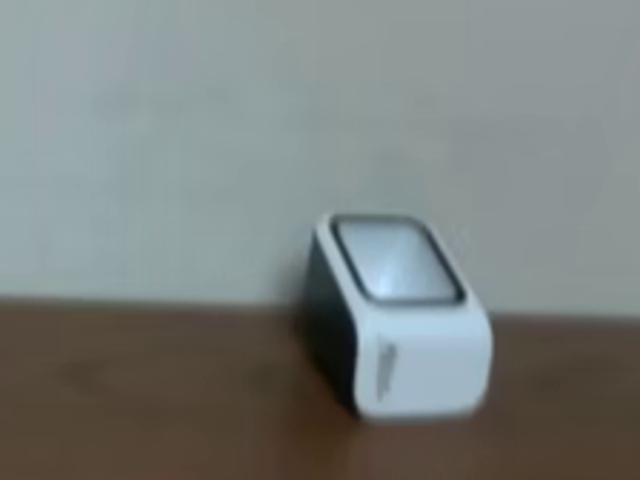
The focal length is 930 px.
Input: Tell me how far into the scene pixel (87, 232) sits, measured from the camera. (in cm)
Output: I'd estimate 61.8 centimeters.
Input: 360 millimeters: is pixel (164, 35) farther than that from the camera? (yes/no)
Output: Yes.
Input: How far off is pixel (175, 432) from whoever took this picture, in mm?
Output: That's 502 millimeters.
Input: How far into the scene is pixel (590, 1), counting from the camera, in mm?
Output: Roughly 672 millimeters.
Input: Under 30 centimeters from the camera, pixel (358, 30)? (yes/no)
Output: No.
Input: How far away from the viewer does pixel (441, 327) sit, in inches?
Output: About 21.7 inches from the camera.
